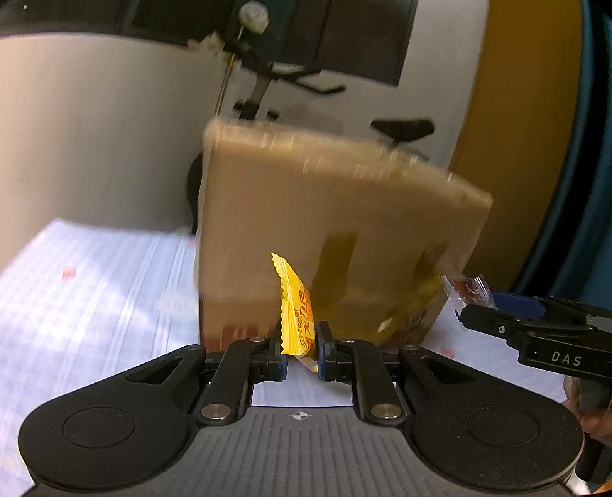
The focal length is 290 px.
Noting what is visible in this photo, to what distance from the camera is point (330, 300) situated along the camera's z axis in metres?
0.265

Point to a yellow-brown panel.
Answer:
(519, 132)

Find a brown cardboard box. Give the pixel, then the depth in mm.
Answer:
(326, 213), 226 mm

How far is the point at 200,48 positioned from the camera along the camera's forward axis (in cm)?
109.7

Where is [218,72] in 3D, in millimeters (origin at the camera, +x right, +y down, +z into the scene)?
(-461, -937, 1270)

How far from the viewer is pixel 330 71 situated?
1240mm

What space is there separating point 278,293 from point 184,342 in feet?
0.421

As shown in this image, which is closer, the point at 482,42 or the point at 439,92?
the point at 482,42

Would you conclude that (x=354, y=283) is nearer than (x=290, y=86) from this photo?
Yes

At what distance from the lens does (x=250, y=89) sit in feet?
4.444

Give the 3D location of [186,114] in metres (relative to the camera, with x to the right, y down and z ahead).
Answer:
(-0.572, -0.651, 1.195)

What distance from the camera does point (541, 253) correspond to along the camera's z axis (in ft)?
1.902

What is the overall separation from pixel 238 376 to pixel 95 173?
115.5cm

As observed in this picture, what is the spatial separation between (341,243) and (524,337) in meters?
0.165

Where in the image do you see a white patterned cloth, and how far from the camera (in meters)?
[95, 287], 0.311 meters

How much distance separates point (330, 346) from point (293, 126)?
4.534 ft

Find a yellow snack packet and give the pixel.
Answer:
(295, 306)

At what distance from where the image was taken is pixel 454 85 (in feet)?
3.234

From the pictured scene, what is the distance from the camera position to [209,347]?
10.51 inches

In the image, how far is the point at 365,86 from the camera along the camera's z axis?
1145 mm

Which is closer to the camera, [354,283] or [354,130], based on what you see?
[354,283]
